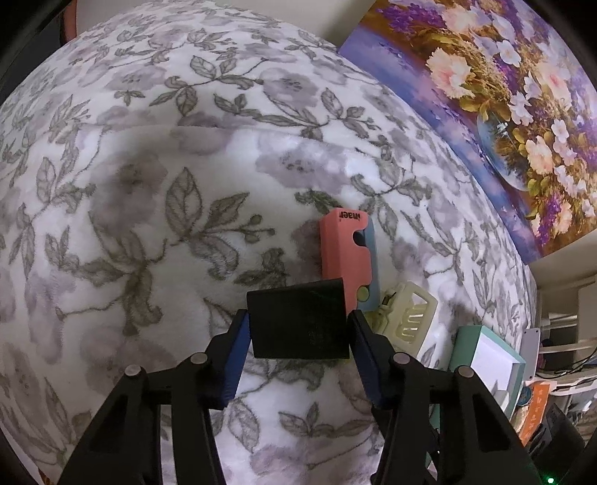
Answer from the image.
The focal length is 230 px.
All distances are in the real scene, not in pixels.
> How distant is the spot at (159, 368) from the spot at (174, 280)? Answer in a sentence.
The estimated distance from the spot at (159, 368) to the spot at (174, 280) is 2.2 in.
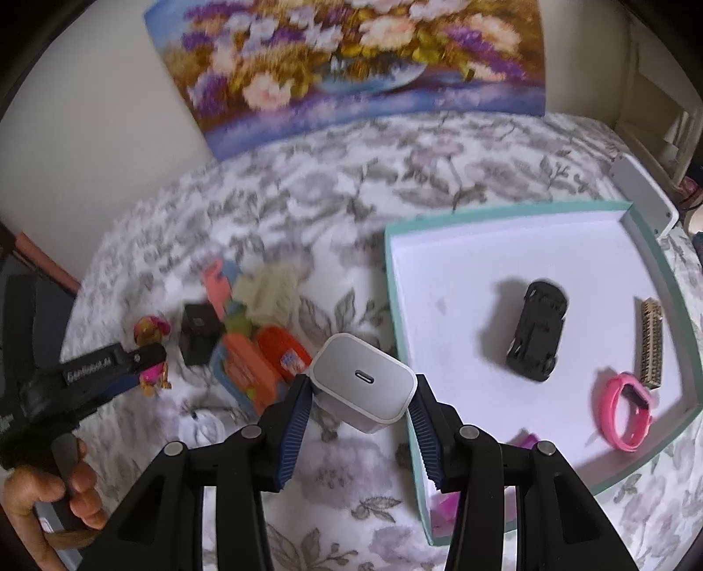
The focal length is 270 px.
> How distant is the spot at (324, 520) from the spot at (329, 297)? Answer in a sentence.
The estimated distance from the spot at (324, 520) to the spot at (329, 297) is 7.2 in.
